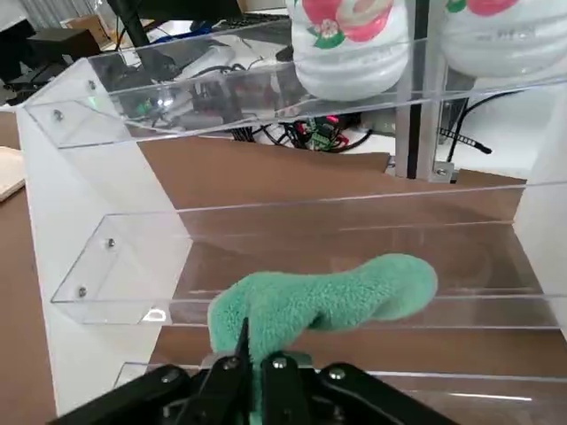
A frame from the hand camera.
[request] Give me the range from the camera to the spot at pixel <71, 293>. Use millimetres. Roughly is fine.
[reply] 231 millimetres
[request] The spot at pixel <115, 122> or the spot at pixel <292, 201>, farther from camera?
[reply] The spot at pixel <292, 201>
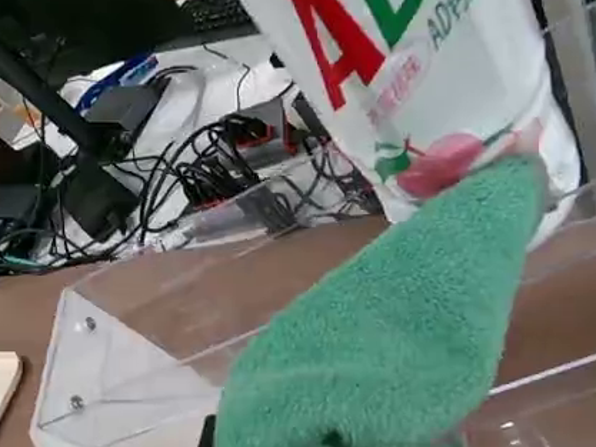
[request] Give me the range from the camera to the spot at pixel <399, 292>. Use millimetres. Roughly is fine.
[reply] 140 millimetres
[request] The spot at pixel <356, 67> or the spot at pixel <373, 230>, farther from camera?
[reply] The spot at pixel <373, 230>
